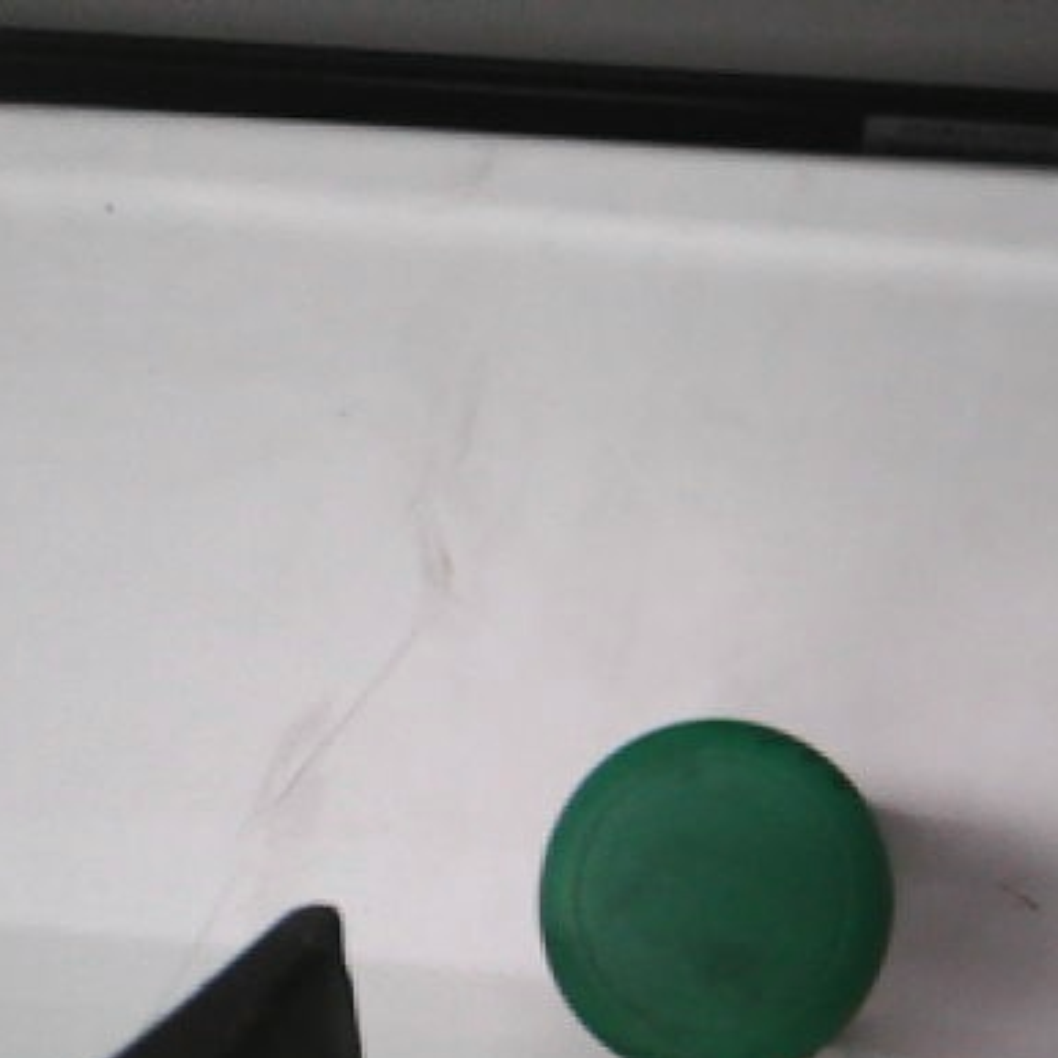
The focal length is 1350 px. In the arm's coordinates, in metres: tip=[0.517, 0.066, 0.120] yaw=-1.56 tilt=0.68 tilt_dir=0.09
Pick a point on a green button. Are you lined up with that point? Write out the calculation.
Green button: pixel (714, 875)
Where the gripper would land, going straight down: (760, 1009)
Offset right in the picture ~ -0.004 m
Offset up in the picture ~ 0.014 m
Picture right, in the arm's axes = (cos(yaw), sin(yaw)) = (cos(-1.56), sin(-1.56)) = (0.011, -1.000)
Picture up, in the arm's axes = (-sin(yaw), cos(yaw)) = (1.000, 0.011)
Move = offset right * picture right + offset up * picture up = -0.004 * (0.011, -1.000) + 0.014 * (1.000, 0.011) = (0.014, 0.004) m
Goal = tip + move = (0.517, 0.066) + (0.014, 0.004) = (0.531, 0.070) m
Distance to move = sqrt(0.014**2 + 0.004**2) = 0.015 m
Lined up (within 0.02 m)? 0.015 < 0.02, so yes
